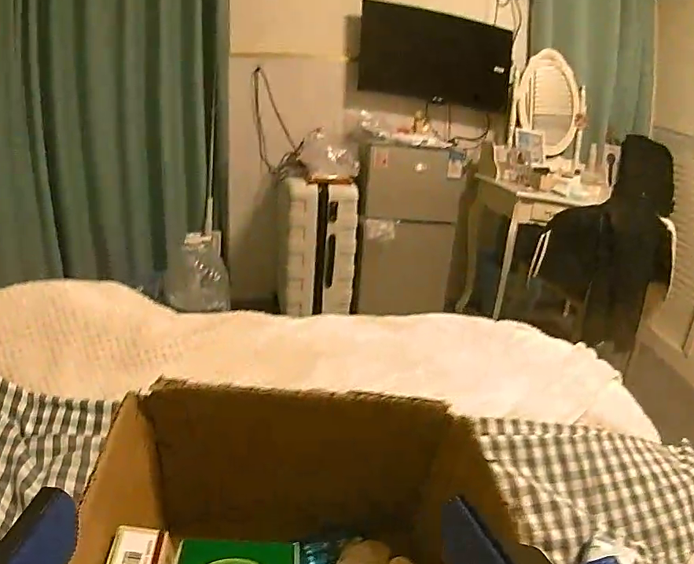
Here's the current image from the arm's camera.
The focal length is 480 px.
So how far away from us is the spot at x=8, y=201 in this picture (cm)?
170.3 cm

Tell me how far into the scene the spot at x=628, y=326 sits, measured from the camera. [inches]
60.0 in

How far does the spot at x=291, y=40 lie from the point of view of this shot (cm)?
196.8 cm

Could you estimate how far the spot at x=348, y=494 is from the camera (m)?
0.349 m

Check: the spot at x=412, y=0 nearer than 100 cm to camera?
No

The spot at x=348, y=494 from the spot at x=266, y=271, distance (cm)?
202.6 cm

